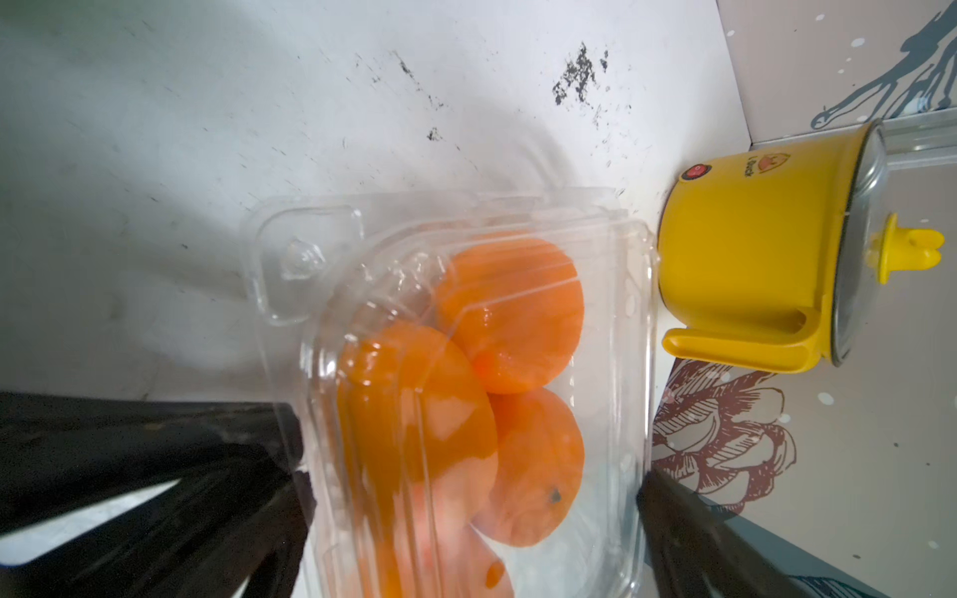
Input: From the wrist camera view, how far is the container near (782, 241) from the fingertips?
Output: About 26.7 cm.
